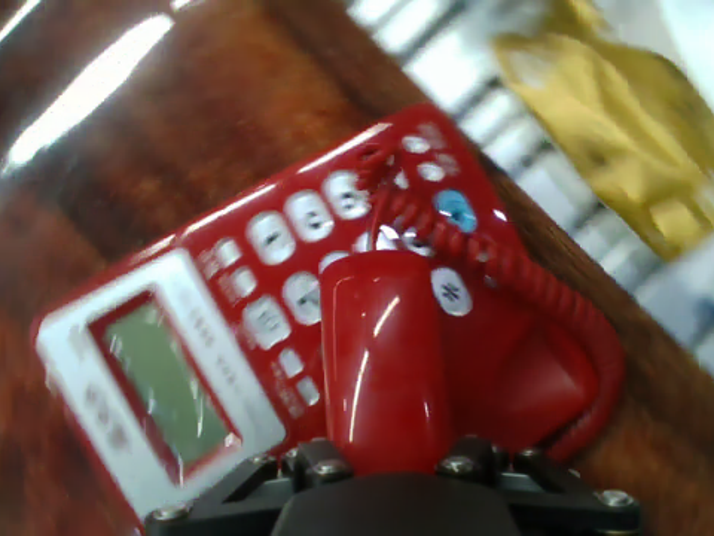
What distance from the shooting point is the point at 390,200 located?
29.6cm

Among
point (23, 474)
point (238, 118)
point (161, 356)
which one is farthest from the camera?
point (23, 474)

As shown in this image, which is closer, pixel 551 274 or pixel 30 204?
pixel 551 274

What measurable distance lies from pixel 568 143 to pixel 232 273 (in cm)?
15.8

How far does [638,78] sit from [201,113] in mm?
208

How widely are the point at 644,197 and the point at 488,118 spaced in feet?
0.279

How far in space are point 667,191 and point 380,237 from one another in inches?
4.89

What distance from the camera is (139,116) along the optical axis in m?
0.350

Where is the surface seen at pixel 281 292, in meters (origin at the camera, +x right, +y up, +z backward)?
(-0.032, -0.011, -0.294)

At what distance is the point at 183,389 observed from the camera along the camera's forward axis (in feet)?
0.954

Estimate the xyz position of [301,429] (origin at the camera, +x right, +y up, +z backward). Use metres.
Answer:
(-0.024, -0.069, -0.291)

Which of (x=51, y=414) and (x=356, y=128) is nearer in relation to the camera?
(x=356, y=128)

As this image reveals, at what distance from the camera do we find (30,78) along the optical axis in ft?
1.176

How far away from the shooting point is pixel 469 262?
0.297m

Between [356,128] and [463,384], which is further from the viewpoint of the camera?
[356,128]

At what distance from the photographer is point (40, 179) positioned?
0.359 metres

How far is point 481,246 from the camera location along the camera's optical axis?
29.7 centimetres

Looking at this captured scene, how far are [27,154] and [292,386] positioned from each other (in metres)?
0.191

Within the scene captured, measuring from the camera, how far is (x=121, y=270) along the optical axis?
0.974 feet

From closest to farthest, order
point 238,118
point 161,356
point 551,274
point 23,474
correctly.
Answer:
point 161,356
point 551,274
point 238,118
point 23,474

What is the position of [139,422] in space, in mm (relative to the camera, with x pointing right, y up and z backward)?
(-90, -64, -289)

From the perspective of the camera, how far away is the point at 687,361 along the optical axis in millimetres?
310

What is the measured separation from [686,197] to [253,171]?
203mm
